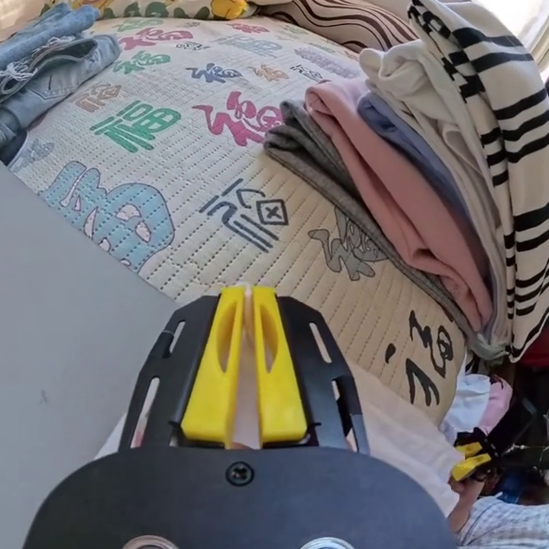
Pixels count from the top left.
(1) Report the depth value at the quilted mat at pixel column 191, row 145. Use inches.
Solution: 11.7 in
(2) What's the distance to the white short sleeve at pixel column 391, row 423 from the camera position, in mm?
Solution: 225 mm
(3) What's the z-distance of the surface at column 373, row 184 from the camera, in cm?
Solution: 28.9 cm
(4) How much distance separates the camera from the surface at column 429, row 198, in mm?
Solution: 268 mm
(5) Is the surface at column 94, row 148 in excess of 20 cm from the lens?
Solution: Yes
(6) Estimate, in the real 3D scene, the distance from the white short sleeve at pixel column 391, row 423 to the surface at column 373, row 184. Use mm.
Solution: 285 mm
